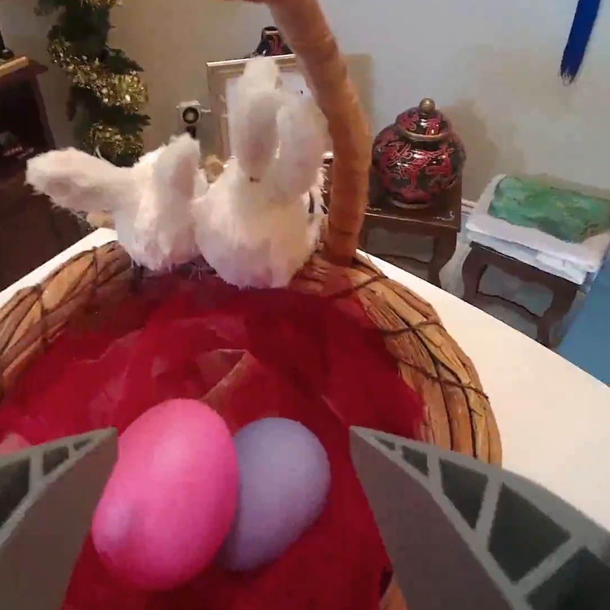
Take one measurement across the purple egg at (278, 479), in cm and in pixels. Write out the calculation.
True size: about 4.6 cm
Edges: (268, 564), (287, 418)
Apparent size = sqrt((287 - 268)^2 + (564 - 418)^2) = 147 px
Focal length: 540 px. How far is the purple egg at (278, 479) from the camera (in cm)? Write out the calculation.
Distance from the camera = focal length * true size / apparent size = 540 * 4.6 / 147 = 16.9 cm
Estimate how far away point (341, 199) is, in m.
0.219
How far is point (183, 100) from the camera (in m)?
1.507
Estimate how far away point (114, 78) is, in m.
1.155
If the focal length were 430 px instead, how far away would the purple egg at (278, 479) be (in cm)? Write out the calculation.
Distance from the camera = focal length * true size / apparent size = 430 * 4.6 / 147 = 13.5 cm
